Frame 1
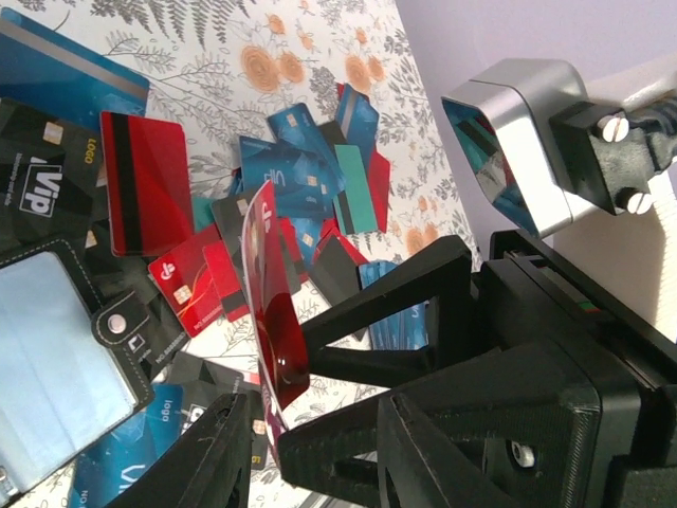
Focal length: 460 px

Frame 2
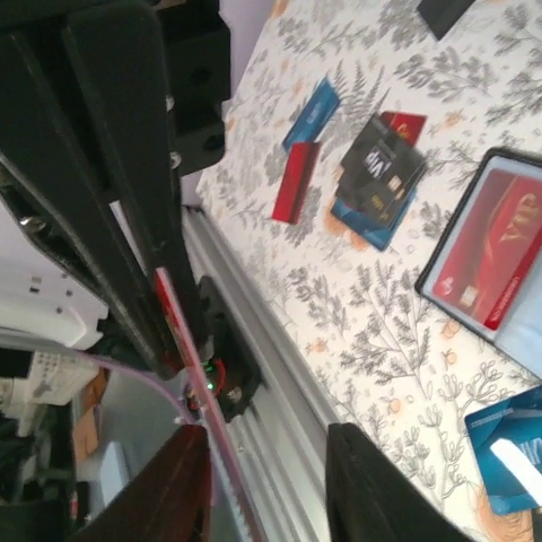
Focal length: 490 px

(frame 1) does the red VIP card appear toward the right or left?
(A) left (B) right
(A) left
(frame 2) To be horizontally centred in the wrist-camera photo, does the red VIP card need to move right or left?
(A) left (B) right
(A) left
